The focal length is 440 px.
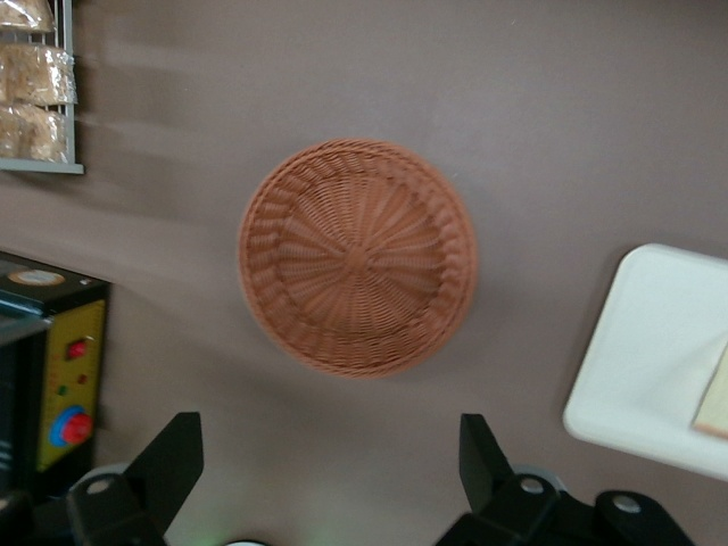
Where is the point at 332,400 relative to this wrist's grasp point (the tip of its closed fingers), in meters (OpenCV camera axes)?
(-0.037, 0.123, 0.471)

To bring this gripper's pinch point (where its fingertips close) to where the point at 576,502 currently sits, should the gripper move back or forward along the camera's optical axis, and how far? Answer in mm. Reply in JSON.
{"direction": "back", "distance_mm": 59}

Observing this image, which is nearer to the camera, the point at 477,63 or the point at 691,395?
the point at 477,63

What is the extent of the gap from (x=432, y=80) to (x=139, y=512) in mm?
538

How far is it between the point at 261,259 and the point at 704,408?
600 millimetres

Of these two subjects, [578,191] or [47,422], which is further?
[47,422]

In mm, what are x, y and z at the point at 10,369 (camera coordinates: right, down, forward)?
(-436, 110, 537)

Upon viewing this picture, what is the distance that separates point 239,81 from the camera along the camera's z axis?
562 millimetres

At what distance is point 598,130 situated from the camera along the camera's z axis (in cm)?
51.4

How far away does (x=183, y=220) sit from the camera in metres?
0.611

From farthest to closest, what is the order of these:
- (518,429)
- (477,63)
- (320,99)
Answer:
1. (518,429)
2. (320,99)
3. (477,63)

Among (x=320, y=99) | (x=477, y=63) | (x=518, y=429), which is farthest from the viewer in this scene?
(x=518, y=429)

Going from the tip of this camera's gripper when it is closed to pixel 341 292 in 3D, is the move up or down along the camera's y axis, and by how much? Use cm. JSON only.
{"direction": "up", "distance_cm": 3.4}

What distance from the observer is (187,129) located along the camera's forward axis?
584 millimetres

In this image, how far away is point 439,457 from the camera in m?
0.628

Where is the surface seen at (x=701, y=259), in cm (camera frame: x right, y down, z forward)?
(40.1, -2.3, 52.6)

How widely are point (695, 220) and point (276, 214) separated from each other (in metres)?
0.506

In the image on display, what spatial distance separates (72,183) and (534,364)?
0.689m

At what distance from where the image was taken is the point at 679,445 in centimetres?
57.4

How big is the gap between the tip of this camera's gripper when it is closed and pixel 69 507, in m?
0.085

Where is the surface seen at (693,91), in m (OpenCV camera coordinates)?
(0.366, -0.210, 0.493)

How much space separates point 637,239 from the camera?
1.746ft

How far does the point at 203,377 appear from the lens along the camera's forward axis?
0.657 meters

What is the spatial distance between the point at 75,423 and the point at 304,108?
553 mm

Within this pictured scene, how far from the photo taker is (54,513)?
0.337ft

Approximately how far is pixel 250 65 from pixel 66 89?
23.7 cm

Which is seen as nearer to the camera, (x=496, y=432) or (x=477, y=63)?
(x=477, y=63)
